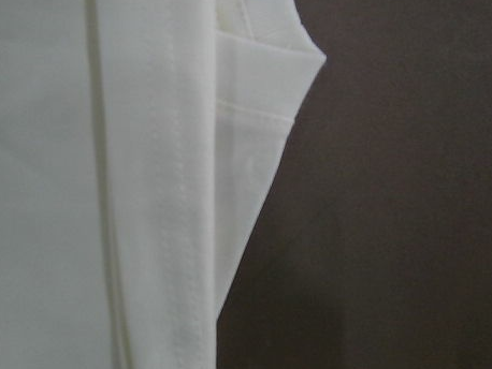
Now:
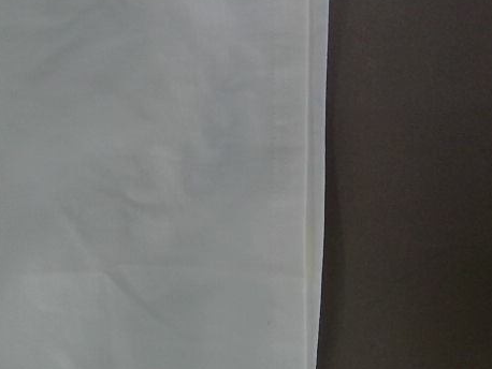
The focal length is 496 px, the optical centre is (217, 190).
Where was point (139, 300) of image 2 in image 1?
out of view
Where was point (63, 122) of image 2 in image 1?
out of view
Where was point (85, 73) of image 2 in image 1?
out of view
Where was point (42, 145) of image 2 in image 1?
out of view
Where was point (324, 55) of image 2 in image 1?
out of view
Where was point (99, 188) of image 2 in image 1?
out of view
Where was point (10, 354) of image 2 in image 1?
out of view
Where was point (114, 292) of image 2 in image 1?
out of view
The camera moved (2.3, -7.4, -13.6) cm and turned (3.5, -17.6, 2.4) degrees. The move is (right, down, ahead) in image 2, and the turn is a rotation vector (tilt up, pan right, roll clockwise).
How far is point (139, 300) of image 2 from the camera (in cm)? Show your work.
Same point in image 1: out of view, so can't triangulate
Estimated depth ≈ 28.6 cm
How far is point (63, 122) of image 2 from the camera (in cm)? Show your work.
Same point in image 1: out of view, so can't triangulate
Estimated depth ≈ 29.5 cm
